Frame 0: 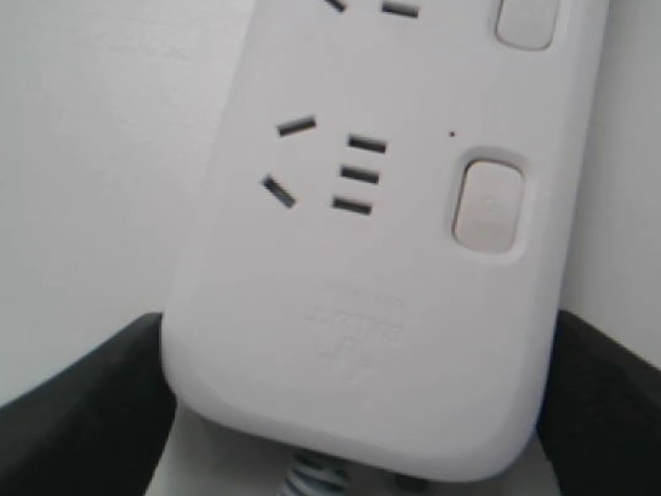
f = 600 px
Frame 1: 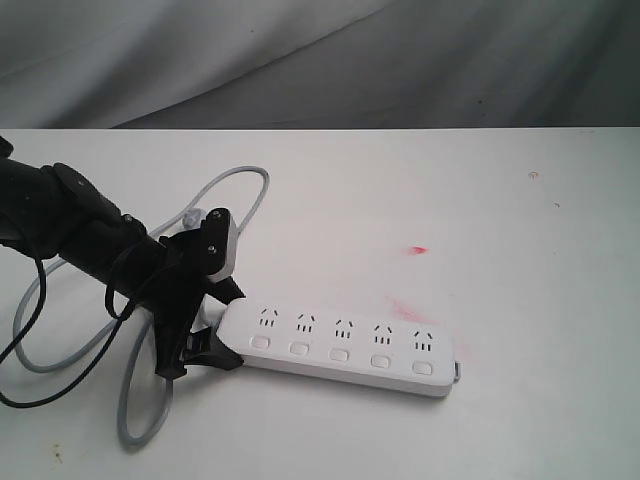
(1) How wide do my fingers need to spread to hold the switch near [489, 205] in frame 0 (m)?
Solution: 0.012 m
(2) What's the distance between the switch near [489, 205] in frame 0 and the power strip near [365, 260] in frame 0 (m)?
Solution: 0.026 m
